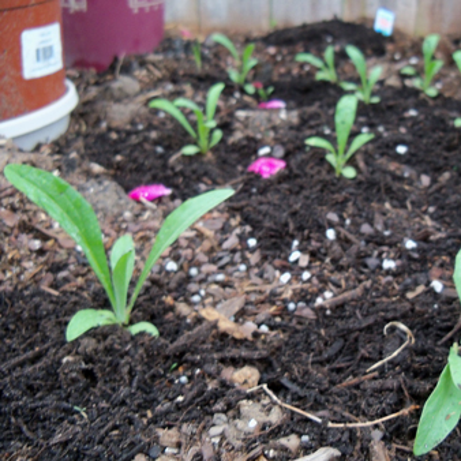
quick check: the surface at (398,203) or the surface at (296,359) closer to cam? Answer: The surface at (296,359) is nearer.
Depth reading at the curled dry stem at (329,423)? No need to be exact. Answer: Its depth is about 387 millimetres.
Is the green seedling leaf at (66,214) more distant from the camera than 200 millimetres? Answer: Yes
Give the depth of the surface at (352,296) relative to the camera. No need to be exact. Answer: Roughly 457 millimetres from the viewpoint.
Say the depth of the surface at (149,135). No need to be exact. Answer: The depth is 590 millimetres.
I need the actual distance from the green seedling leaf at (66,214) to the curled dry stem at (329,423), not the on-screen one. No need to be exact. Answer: Somewhere around 163 millimetres.
